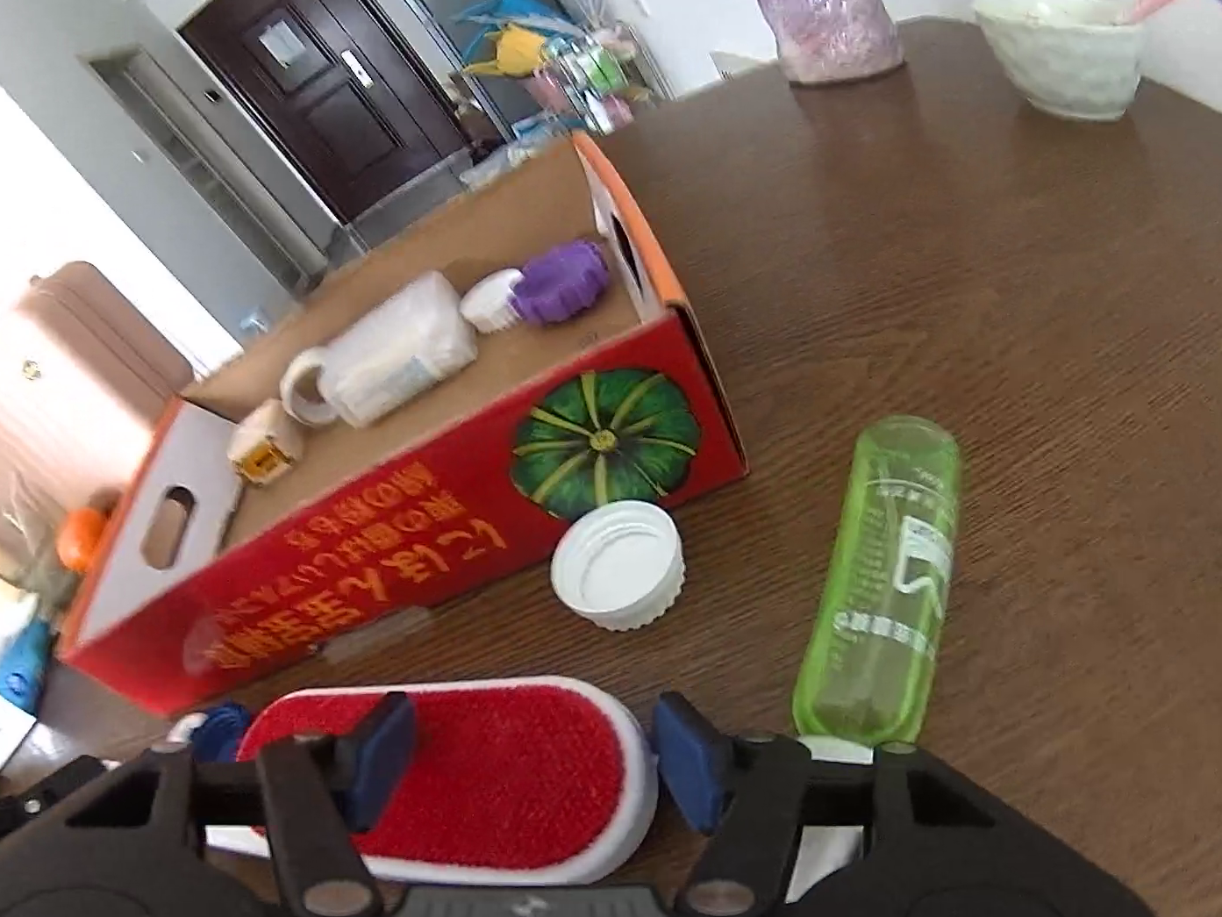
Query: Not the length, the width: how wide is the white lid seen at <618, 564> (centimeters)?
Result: 4.0
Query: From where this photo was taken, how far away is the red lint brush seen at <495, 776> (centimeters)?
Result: 13.3
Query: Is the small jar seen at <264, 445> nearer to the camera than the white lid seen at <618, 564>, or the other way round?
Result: white lid
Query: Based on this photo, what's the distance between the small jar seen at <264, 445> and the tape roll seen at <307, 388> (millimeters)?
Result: 44
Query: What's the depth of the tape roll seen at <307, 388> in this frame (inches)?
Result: 14.8
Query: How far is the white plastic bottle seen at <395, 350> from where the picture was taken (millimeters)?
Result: 327
